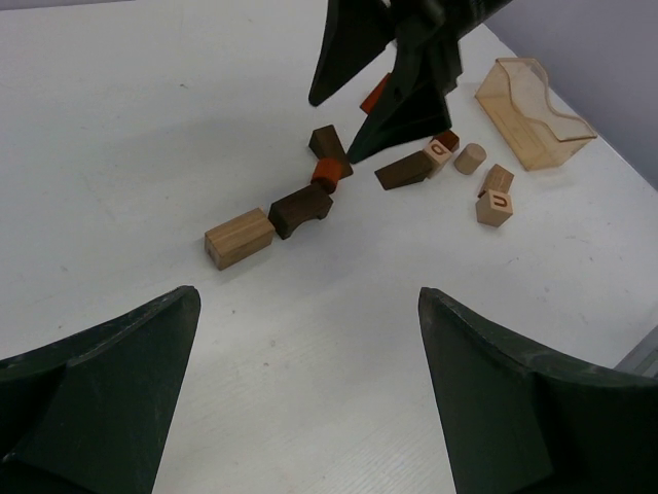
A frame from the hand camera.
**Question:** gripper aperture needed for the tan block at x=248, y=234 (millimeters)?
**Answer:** The true width of the tan block at x=248, y=234 is 38 mm.

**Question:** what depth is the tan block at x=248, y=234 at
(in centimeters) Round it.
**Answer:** The tan block at x=248, y=234 sits 37 cm from the camera.

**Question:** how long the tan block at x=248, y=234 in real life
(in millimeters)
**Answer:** A ruler laid along the tan block at x=248, y=234 would read about 65 mm.

